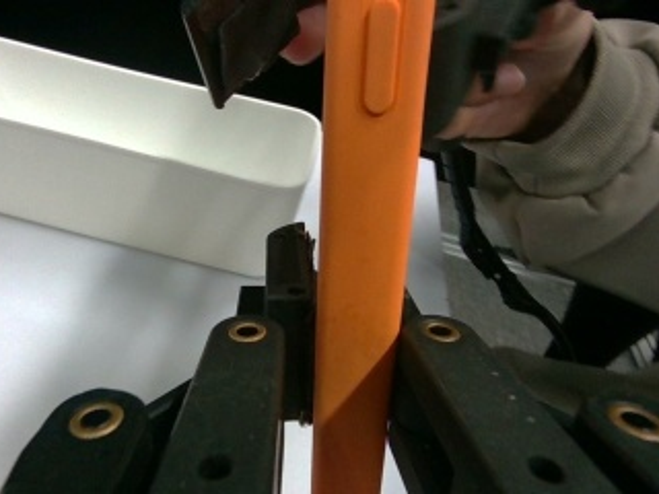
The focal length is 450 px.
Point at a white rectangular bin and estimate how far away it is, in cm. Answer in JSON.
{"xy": [85, 147], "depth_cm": 26.8}
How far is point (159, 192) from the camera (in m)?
0.284
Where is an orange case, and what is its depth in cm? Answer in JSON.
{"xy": [379, 29], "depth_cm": 6.0}
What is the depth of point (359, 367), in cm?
7.7
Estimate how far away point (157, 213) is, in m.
0.298
